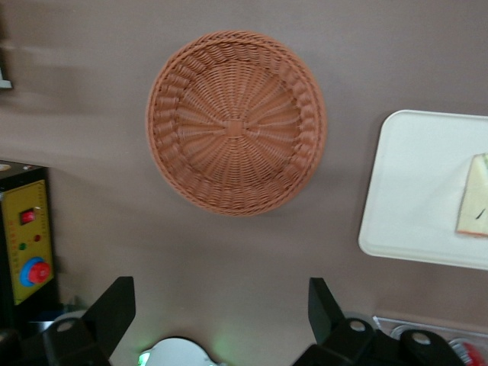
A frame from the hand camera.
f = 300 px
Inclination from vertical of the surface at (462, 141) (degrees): 90
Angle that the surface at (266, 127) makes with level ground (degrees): 1
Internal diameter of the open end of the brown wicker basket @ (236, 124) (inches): 10.8
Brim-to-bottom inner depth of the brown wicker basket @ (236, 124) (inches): 1.7
